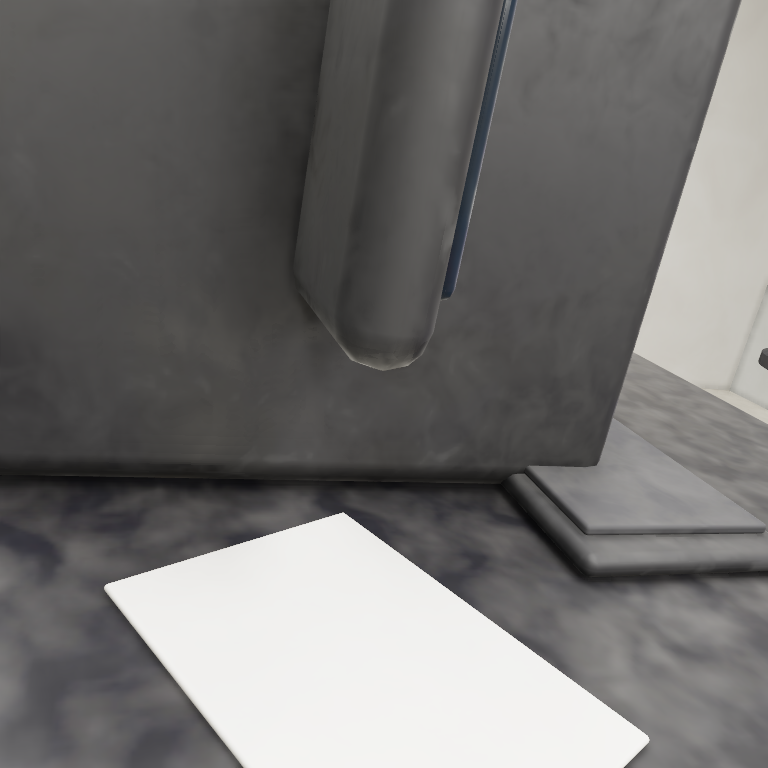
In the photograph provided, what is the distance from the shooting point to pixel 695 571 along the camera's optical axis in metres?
0.47

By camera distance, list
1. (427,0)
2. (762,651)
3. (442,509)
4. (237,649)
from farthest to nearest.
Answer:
(442,509)
(762,651)
(237,649)
(427,0)

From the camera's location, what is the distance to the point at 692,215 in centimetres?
361.8

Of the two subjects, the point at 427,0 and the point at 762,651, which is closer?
the point at 427,0

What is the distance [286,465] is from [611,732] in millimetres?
251

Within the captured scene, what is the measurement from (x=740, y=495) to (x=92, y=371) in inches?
21.20

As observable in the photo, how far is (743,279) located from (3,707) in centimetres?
421.5

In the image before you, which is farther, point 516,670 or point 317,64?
point 317,64

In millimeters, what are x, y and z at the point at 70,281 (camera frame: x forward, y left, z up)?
(394, 174, 57)

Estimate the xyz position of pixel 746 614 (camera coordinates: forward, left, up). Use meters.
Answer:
(0.444, -0.227, -0.144)

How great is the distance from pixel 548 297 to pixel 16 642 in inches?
14.54

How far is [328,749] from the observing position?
0.28 m

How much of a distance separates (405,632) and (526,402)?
211 mm

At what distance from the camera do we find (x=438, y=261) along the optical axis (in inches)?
12.50

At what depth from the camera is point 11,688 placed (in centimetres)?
29.0

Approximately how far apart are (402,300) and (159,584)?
7.55 inches

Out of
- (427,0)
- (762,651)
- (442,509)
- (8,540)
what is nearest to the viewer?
(427,0)

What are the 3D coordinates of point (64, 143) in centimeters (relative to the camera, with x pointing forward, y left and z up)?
(36.8, 16.6, 12.5)

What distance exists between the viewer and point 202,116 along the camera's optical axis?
38.3cm

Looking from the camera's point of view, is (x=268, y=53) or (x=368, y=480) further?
(x=368, y=480)

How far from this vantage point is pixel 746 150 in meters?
3.57

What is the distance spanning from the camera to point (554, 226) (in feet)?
1.54

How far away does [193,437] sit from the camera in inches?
17.67
